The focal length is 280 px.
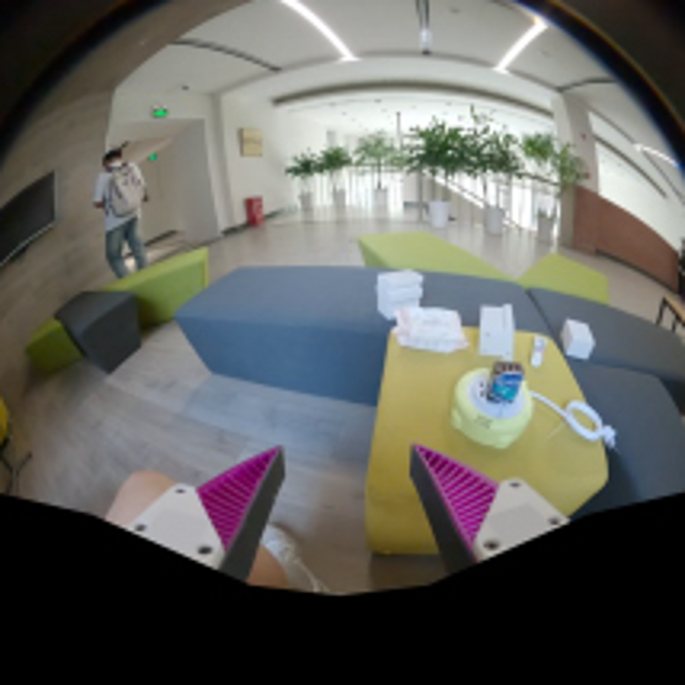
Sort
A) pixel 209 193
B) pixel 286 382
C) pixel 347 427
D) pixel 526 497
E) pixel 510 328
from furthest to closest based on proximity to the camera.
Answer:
pixel 209 193 > pixel 286 382 > pixel 347 427 > pixel 510 328 > pixel 526 497

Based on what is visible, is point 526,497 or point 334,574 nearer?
point 526,497

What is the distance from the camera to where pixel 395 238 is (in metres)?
1.503

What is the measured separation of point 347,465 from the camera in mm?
762

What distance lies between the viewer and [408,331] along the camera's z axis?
21.43 inches

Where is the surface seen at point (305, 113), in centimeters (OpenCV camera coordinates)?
(-92.8, -588.1, 530.6)

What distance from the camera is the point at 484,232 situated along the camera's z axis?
3.520 m

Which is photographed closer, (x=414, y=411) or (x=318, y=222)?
(x=414, y=411)

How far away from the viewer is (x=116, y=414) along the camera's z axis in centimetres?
94.1

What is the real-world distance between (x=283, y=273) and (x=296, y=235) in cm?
293.5

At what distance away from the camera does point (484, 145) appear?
9.210 feet

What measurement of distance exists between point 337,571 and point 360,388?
571 mm

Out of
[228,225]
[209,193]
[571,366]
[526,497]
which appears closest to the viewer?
[526,497]

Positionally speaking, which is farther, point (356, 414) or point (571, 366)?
point (356, 414)

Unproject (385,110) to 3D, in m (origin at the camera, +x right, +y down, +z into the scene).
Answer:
(1.036, -5.464, 4.789)

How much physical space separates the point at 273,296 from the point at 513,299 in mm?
834

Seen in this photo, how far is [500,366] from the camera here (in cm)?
34.2

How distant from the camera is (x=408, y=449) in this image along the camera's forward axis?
14.64 inches

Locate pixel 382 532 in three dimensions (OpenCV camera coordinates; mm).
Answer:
(66, 309, 373)

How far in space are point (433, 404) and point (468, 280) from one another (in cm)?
70.0

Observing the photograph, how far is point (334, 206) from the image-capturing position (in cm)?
568.4

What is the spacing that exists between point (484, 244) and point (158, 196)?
6.891 metres

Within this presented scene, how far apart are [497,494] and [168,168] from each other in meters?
7.330
